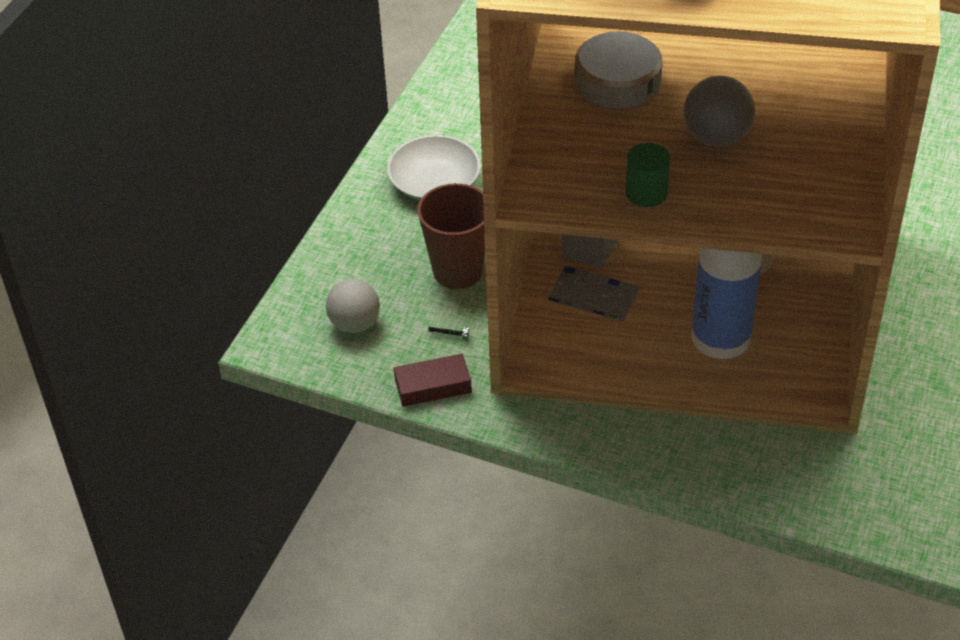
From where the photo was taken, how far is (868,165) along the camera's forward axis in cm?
159.7

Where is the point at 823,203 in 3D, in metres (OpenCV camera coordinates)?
(0.314, -0.106, 1.565)

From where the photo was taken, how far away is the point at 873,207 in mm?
1559

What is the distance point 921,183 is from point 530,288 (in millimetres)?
474

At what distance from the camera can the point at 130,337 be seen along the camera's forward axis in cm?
208.5

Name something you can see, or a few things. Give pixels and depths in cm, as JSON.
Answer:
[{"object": "ball", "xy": [352, 306], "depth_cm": 176.8}, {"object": "bowl", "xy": [432, 164], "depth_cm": 197.7}]

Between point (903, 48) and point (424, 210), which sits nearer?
point (903, 48)

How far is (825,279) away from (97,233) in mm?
813

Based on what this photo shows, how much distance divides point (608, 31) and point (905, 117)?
0.40m

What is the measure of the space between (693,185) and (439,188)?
335mm

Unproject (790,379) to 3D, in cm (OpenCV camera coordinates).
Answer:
(31.5, 6.0, 173.5)

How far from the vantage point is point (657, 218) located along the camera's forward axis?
155.8cm

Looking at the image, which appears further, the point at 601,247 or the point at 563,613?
the point at 563,613

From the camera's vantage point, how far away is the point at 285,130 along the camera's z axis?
7.692 feet

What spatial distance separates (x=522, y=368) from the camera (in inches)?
69.11

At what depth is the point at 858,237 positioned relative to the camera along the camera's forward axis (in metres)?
1.53

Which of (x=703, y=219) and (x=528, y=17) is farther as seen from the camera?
(x=703, y=219)

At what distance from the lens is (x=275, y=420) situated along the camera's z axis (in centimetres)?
259.3
